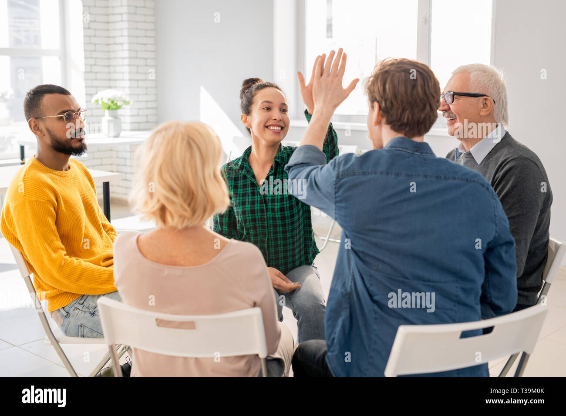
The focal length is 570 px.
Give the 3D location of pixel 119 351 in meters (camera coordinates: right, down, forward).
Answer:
(-0.82, 0.72, 2.83)

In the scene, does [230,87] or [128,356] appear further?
[230,87]

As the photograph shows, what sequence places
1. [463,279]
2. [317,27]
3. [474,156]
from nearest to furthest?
[463,279]
[474,156]
[317,27]

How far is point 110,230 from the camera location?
251 centimetres

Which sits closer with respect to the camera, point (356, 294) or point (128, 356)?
point (356, 294)

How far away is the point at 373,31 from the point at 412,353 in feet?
14.8

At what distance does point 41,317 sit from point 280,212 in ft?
3.21

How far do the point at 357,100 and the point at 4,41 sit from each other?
3.93 m

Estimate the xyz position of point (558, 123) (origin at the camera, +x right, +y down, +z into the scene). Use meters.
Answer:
(2.03, -0.62, 4.18)

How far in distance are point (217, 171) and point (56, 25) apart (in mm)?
6130

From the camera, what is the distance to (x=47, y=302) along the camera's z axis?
2.16 meters

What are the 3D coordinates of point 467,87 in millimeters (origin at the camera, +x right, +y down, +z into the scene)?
(726, -473, 2229)

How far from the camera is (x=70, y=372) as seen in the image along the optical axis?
6.84ft

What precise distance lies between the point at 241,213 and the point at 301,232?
27 centimetres

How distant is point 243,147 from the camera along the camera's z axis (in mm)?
5848

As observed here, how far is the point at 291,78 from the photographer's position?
19.4 ft

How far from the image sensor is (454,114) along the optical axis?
228 centimetres

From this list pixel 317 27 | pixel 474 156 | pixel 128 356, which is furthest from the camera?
pixel 317 27

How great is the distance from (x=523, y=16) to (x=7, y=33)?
526 centimetres

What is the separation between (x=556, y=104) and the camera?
13.7 feet

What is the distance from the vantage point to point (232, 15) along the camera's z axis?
6031 millimetres

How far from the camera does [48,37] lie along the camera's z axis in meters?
6.67

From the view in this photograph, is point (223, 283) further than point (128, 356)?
No
